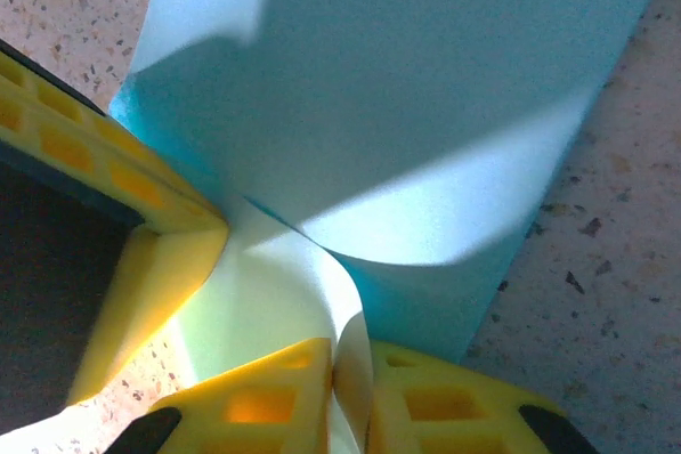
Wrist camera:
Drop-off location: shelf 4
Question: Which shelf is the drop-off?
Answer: The drop-off is shelf 4.

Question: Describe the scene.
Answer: Yellow gripper fingers at the bottom pinch the curled edge of light blue paper on a speckled surface. Another yellow and black piece comes in from the left. Bright light and shadows fall across the paper.

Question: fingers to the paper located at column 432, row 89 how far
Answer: Something like 2.3 in.

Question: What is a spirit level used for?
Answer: A spirit level is used to check whether a surface is perfectly horizontal or vertical.

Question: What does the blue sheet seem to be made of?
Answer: It seems to be made of paper.

